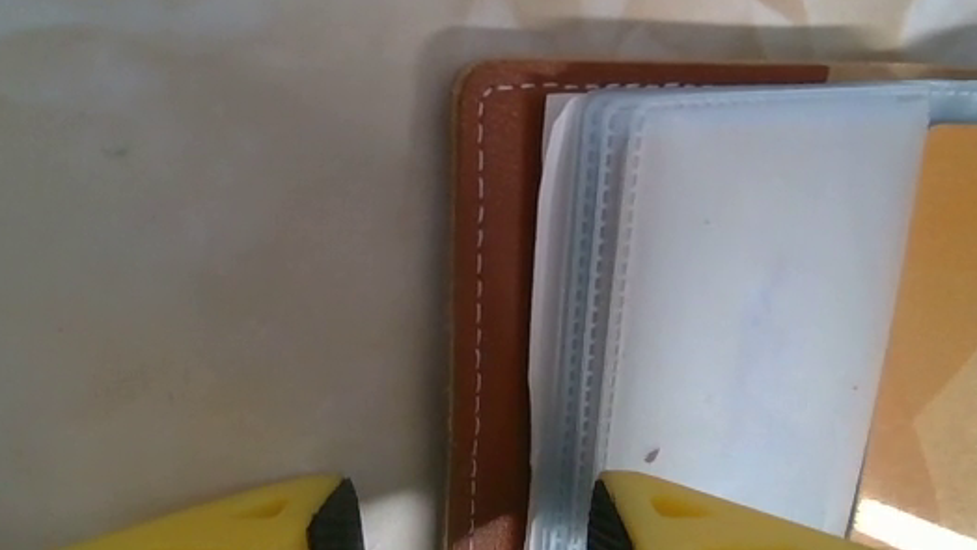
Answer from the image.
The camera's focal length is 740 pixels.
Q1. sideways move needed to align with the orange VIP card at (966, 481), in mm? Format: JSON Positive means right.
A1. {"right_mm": 86}

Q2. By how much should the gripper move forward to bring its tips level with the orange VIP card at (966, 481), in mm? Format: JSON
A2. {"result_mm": 26}

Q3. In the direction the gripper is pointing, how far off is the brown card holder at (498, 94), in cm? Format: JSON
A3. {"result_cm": 1.1}

